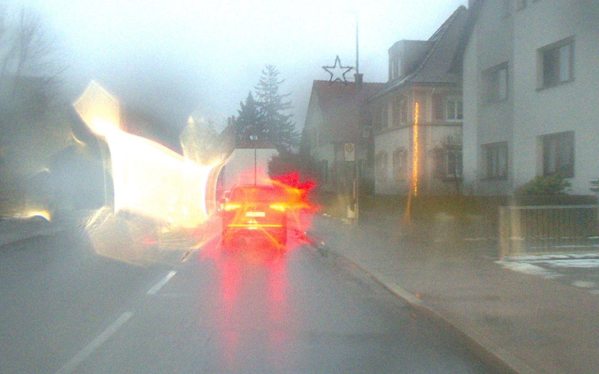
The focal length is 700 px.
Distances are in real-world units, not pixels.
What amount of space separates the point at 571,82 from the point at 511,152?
4234 mm

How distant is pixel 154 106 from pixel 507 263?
14012 millimetres

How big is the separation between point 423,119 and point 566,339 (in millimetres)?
30178

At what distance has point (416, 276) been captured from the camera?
1159 centimetres

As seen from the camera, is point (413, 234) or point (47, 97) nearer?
point (413, 234)

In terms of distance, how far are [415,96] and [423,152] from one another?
2835mm

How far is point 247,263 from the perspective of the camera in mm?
18284

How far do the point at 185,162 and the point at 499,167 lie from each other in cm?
1216

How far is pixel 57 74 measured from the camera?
38854 mm

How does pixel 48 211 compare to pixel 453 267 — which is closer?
pixel 453 267

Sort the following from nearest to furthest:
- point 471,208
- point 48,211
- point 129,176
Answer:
point 471,208
point 129,176
point 48,211

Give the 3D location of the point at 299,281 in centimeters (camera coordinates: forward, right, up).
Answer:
(1167, 0, -152)

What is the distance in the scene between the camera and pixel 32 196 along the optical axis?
3491cm

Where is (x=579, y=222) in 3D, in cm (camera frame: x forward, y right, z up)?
(1940, 783, -95)

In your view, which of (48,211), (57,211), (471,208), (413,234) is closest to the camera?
(471,208)

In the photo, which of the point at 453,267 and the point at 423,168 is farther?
the point at 423,168

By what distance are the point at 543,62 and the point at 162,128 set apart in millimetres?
12997

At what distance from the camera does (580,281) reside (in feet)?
33.7

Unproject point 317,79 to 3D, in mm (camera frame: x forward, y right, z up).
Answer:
(59907, 1538, 8844)

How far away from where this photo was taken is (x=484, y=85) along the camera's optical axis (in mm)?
27902

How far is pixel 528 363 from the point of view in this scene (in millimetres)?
5779

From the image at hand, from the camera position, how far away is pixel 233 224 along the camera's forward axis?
59.9ft

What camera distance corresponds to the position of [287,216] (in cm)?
1848
